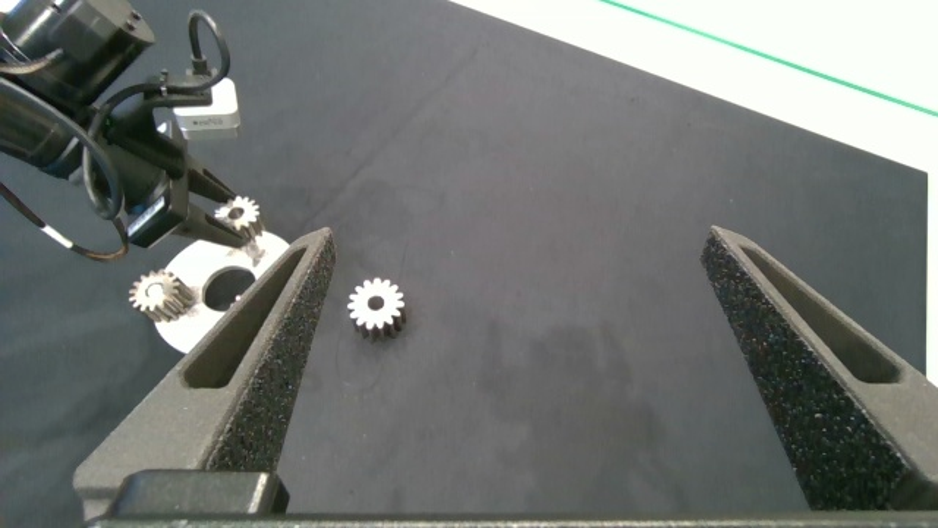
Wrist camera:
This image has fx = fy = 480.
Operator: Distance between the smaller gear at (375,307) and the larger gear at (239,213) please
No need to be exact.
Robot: 15 cm
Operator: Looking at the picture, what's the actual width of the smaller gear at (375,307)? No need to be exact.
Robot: 5 cm
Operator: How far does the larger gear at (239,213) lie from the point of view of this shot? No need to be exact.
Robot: 44 cm
